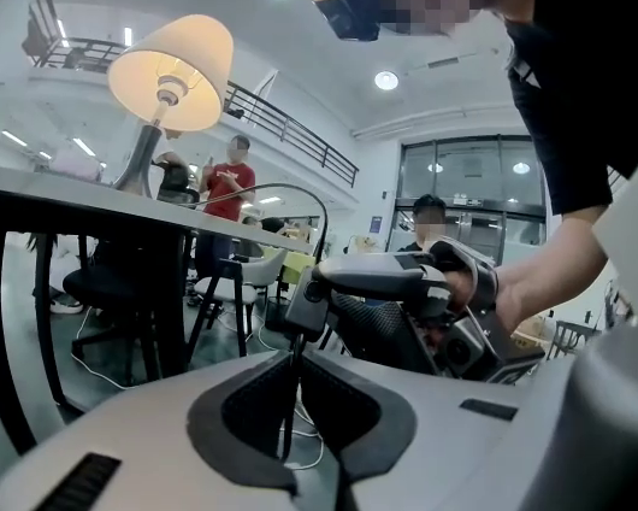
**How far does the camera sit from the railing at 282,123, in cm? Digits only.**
336.7

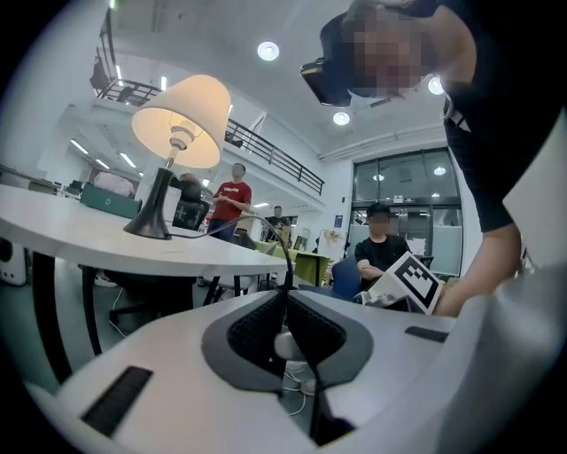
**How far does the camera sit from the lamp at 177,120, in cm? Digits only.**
17.6

